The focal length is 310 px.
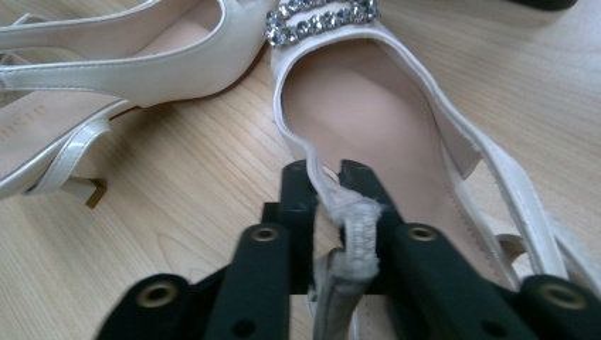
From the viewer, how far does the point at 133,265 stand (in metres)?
0.178

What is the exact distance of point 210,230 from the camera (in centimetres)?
17.3

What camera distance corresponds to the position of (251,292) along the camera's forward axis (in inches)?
2.08

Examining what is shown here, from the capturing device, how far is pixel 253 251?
0.064 meters

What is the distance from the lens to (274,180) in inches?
6.85

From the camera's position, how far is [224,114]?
19.8 cm

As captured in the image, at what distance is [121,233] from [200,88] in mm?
100

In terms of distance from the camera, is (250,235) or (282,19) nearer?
(250,235)

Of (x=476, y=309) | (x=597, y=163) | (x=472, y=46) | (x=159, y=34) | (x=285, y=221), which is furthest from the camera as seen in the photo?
(x=159, y=34)

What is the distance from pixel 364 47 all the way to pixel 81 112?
6.08 inches

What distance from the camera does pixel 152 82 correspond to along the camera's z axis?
15.9 centimetres

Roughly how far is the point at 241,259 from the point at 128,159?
178mm

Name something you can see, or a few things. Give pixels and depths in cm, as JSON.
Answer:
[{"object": "heel strap", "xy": [355, 227], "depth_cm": 7.7}]

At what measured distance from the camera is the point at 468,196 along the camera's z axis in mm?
138

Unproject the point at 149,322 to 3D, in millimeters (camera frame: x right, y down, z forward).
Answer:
(-25, 25, 50)

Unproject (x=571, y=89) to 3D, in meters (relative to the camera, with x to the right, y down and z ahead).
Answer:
(0.135, -0.040, 0.152)

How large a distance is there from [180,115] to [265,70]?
0.065 meters

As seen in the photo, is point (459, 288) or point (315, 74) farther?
point (315, 74)
